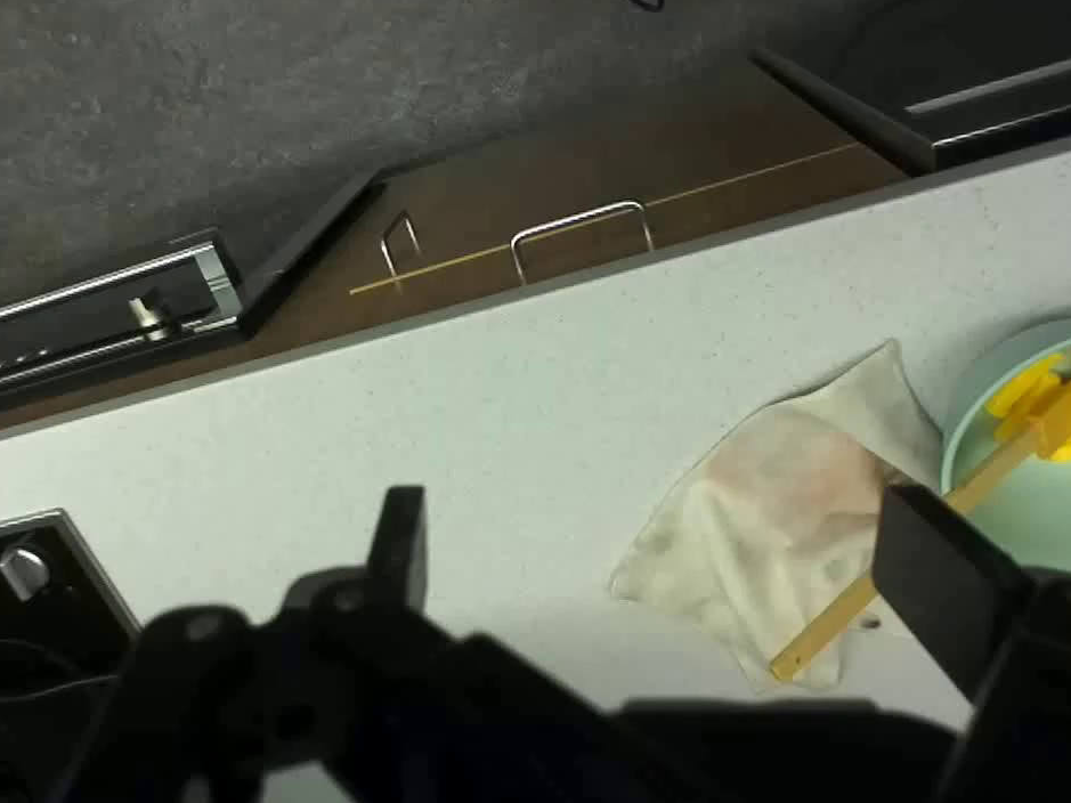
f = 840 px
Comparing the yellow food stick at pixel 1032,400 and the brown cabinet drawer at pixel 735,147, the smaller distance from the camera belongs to the yellow food stick.
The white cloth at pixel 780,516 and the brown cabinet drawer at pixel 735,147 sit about 14.9 inches from each other.
